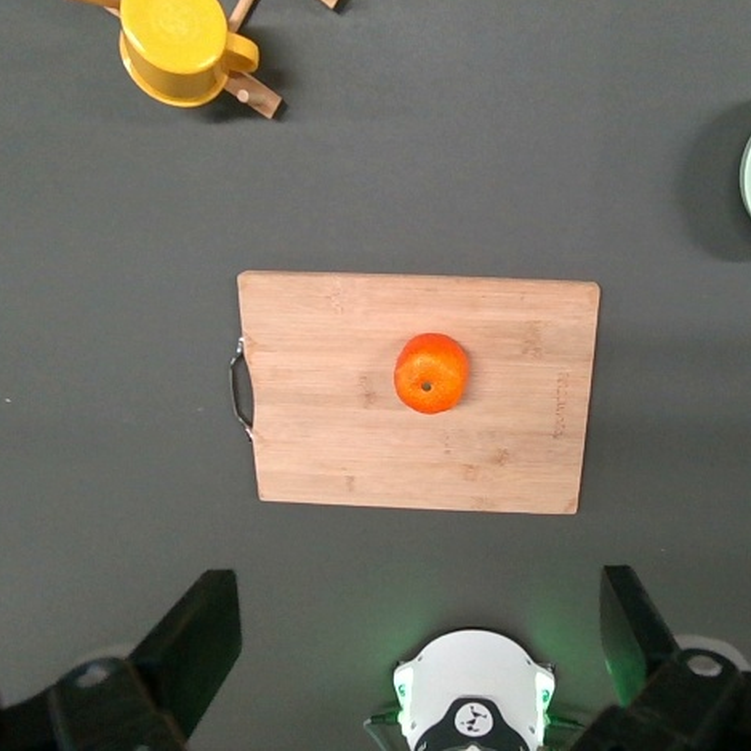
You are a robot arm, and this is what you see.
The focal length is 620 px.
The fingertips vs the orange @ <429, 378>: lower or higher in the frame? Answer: Lower
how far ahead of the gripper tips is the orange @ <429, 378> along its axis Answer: 37.3 cm
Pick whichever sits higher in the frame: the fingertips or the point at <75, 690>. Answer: The fingertips
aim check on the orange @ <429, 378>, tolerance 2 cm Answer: No
